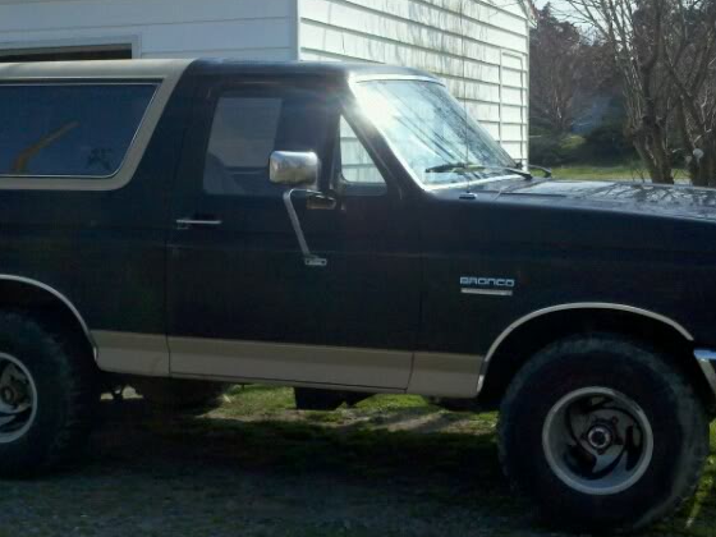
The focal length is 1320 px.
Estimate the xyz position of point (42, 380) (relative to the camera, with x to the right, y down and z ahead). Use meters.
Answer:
(-1.59, 0.56, 6.63)

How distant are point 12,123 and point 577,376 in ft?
10.7

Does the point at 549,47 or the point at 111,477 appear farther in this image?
the point at 549,47

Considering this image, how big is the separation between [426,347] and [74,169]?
2.07 m

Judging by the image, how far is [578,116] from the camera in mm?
42841

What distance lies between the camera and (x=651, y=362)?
565cm

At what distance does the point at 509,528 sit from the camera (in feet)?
19.5

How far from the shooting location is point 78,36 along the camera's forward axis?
9921 millimetres

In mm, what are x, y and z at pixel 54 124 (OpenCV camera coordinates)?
(-1580, -748, 6837)

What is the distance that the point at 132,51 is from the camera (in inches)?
389

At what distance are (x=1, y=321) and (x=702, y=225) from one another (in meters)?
3.49

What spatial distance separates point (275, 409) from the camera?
8550 millimetres

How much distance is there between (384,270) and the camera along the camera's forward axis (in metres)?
6.03

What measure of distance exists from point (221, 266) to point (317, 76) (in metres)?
1.03

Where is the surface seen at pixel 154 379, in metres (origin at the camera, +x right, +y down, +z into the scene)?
(-1.06, 0.58, 6.89)

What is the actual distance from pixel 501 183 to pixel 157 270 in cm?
175

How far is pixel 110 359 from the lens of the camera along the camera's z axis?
259 inches

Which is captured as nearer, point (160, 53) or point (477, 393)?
point (477, 393)

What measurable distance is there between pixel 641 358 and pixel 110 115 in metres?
2.92

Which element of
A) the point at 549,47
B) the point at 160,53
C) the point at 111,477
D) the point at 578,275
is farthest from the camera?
the point at 549,47

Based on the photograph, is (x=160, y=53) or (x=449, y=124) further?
(x=160, y=53)

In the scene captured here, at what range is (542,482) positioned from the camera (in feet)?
18.9

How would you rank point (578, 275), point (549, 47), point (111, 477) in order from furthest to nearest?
point (549, 47)
point (111, 477)
point (578, 275)
